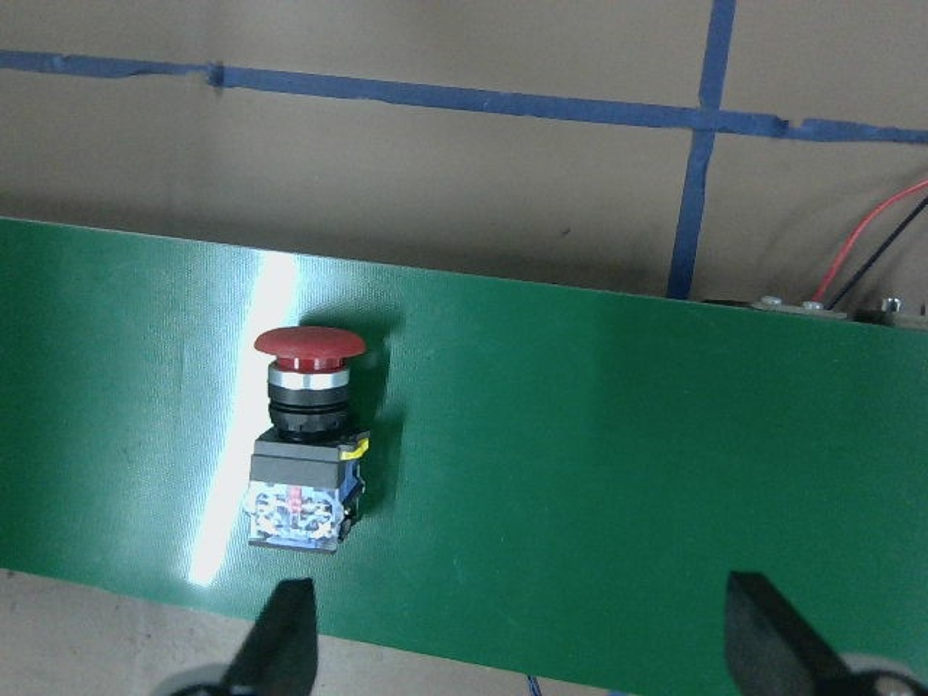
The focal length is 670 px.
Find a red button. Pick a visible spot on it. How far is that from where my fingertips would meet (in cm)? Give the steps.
Where the fingertips would meet: at (516, 590), depth ≈ 16.0 cm
Red button: at (305, 348), depth ≈ 23.9 cm
Ahead = object depth − fingertip depth = 23.9 − 16.0 = 7.9 cm
Right of the fingertips ≈ -6.9 cm
Down from the fingertips ≈ -5.7 cm
Straight-line distance = √(ahead² + right² + down²) = √(7.9² + (-6.9)² + (-5.7)²) = 11.9 cm
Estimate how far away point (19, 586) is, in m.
0.371
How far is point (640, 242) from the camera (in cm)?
31.2
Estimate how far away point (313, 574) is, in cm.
27.1
